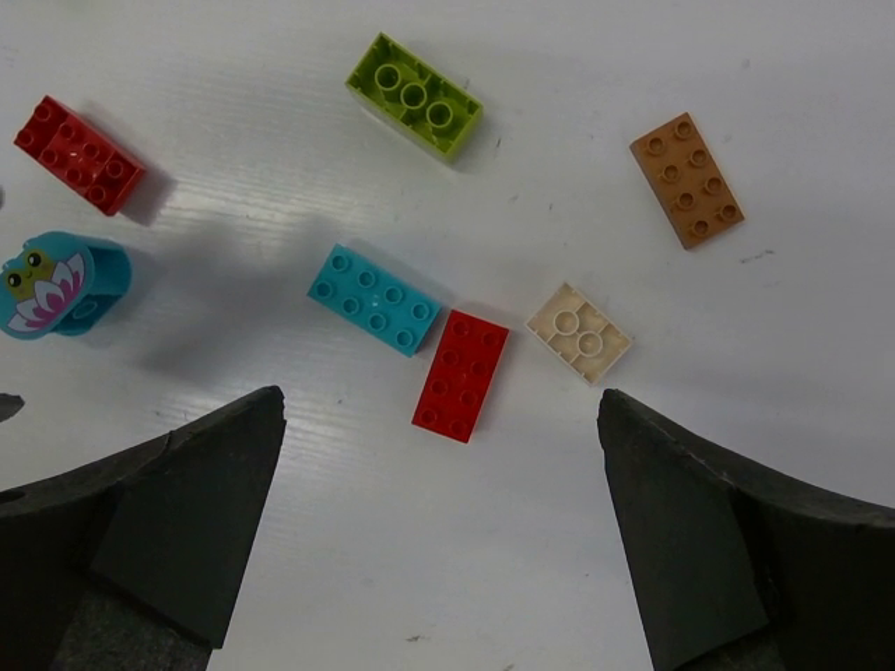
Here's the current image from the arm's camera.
Q: To slide the blue brick @ column 378, row 301 toward the red studded plastic brick @ column 91, row 164, which way should I push it, right or left, from the camera's view?
A: left
Q: In a horizontally flipped print of this photo, which half, left or right, should you tell a friend to check for the red studded plastic brick @ column 91, row 164?
A: right
Q: Measuring in pixels up from the bottom edge of the photo, is the red studded plastic brick @ column 91, row 164 at a lesser height than the blue brick @ column 378, row 301?
A: no
